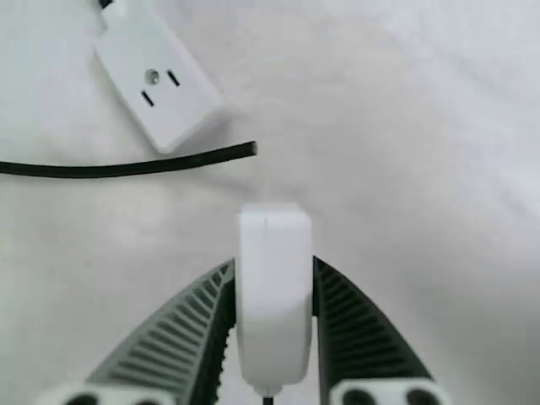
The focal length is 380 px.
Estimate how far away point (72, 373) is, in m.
0.176
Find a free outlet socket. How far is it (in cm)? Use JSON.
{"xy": [156, 83], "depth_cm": 13.8}
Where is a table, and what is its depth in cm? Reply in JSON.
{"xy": [440, 127], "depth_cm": 13.8}
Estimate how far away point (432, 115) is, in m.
0.137
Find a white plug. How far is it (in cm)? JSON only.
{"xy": [272, 245], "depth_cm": 11.0}
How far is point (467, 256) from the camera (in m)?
0.150
